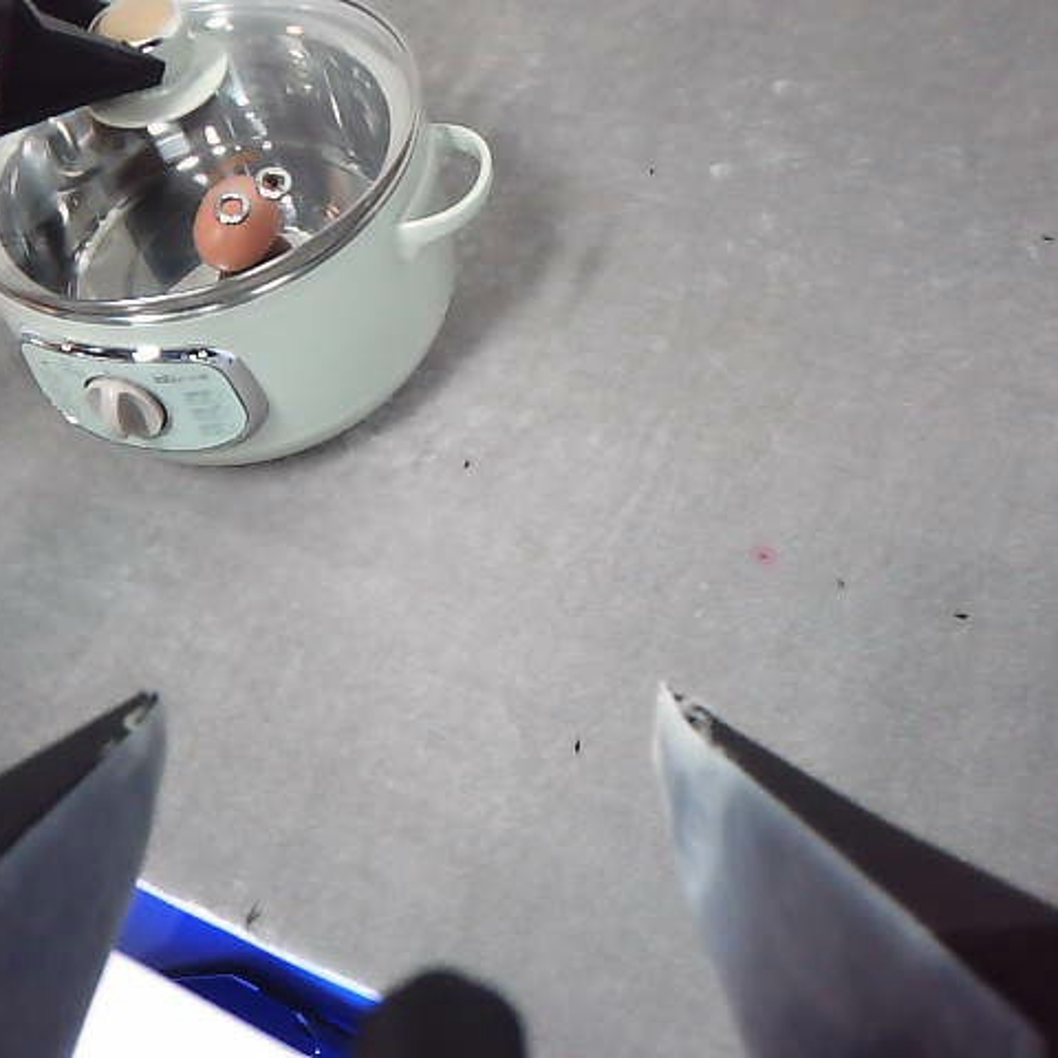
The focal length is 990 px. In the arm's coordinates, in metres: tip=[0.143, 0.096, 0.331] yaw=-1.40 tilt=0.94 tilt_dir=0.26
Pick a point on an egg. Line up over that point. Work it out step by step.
Egg: at (230, 228)
Going straight down, the gripper lands at: (519, 1007)
Offset right in the image: about -0.132 m
Offset up in the image: about 0.362 m
Image right, in the arm's axes = (cos(yaw), sin(yaw)) = (cos(-1.40), sin(-1.40)) = (0.170, -0.985)
Image up, in the arm's axes = (-sin(yaw), cos(yaw)) = (0.985, 0.170)
Move = offset right * image right + offset up * image up = -0.132 * (0.170, -0.985) + 0.362 * (0.985, 0.170) = (0.334, 0.192) m
Goal = tip + move = (0.143, 0.096) + (0.334, 0.192) = (0.477, 0.288) m
Distance to move = sqrt(0.334^2 + 0.192^2) = 0.385 m
Lined up already (within 0.02 m)? 0.385 >= 0.02, so no
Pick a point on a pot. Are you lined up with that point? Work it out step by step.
Pot: at (344, 331)
Going straight down, the gripper lands at: (519, 1007)
Offset right in the image: about -0.066 m
Offset up in the image: about 0.278 m
Image right, in the arm's axes = (cos(yaw), sin(yaw)) = (cos(-1.40), sin(-1.40)) = (0.170, -0.985)
Image up, in the arm's axes = (-sin(yaw), cos(yaw)) = (0.985, 0.170)
Move = offset right * image right + offset up * image up = -0.066 * (0.170, -0.985) + 0.278 * (0.985, 0.170) = (0.263, 0.112) m
Goal = tip + move = (0.143, 0.096) + (0.263, 0.112) = (0.406, 0.208) m
Distance to move = sqrt(0.263^2 + 0.112^2) = 0.286 m
Lined up (within 0.02 m)? 0.286 >= 0.02, so no
